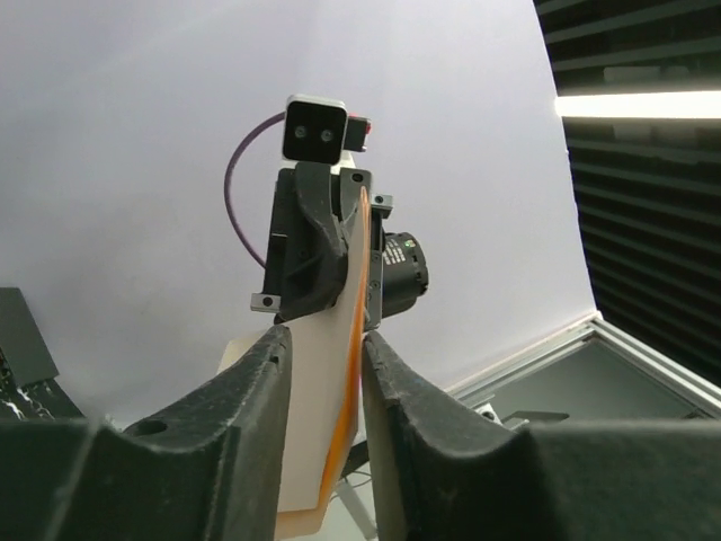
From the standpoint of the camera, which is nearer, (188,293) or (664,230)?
(188,293)

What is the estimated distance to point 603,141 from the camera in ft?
8.879

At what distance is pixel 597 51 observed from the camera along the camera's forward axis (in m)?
2.476

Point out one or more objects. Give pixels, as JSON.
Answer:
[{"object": "letter", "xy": [330, 372]}]

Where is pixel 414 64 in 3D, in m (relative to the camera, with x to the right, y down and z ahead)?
(0.081, -0.313, 0.749)

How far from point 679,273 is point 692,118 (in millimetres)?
1070

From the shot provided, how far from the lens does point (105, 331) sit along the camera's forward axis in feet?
2.660

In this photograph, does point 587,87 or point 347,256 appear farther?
point 587,87

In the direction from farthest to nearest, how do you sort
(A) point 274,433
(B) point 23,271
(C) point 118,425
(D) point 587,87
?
(D) point 587,87, (C) point 118,425, (B) point 23,271, (A) point 274,433

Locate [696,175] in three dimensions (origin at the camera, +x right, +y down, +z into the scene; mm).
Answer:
(1530, -434, 2296)

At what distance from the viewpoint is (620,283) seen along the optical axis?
3.287 m

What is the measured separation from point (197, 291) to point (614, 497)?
850 millimetres

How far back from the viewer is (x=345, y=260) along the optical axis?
0.749ft

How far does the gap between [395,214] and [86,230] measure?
0.505m

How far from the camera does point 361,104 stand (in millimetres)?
756

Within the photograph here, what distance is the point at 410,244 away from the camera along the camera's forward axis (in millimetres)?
402

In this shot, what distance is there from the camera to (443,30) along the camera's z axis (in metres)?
0.740

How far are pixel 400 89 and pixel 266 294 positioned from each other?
22.18 inches
